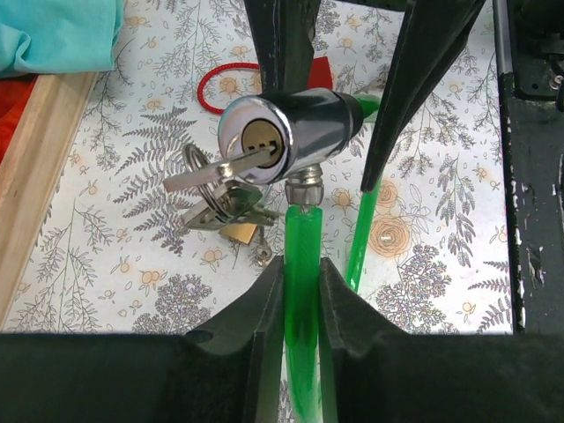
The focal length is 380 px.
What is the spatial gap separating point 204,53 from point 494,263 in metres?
0.36

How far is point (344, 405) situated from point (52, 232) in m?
0.40

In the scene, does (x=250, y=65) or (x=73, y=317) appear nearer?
(x=73, y=317)

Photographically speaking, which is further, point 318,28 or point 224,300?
point 318,28

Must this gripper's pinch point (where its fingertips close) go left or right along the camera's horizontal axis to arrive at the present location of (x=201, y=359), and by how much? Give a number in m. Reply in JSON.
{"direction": "left", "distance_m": 0.017}

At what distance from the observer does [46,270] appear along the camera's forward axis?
366mm

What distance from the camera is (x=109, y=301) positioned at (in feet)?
1.15

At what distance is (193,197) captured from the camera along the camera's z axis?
0.37 meters

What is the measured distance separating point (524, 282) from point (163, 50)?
1.423 ft

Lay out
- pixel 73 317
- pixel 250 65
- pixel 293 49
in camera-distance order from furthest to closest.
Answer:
pixel 250 65, pixel 73 317, pixel 293 49

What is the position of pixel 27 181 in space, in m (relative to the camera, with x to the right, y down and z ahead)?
(-0.229, -0.027, 0.357)

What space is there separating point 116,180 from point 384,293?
280mm

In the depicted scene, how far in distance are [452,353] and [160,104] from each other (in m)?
0.42

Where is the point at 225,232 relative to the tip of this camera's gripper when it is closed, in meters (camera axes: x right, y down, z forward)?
(-0.059, -0.002, 0.196)

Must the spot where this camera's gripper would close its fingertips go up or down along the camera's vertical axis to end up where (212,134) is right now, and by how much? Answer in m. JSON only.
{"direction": "up", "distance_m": 0.098}

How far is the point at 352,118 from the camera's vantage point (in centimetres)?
11.7

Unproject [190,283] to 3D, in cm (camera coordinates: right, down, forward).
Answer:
(-8.1, 6.5, 34.7)

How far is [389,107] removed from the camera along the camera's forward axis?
12.5cm

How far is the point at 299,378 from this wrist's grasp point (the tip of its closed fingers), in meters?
0.04

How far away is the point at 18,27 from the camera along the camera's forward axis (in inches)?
14.92

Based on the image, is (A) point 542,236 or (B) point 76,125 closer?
(A) point 542,236

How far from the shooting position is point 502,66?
0.38 m

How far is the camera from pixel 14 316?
356 millimetres

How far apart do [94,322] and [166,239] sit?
9.5cm

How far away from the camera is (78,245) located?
1.214 feet

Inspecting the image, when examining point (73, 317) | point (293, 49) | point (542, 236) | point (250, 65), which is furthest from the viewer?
point (250, 65)

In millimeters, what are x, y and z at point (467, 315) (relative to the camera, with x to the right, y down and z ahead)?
(159, 89, 312)
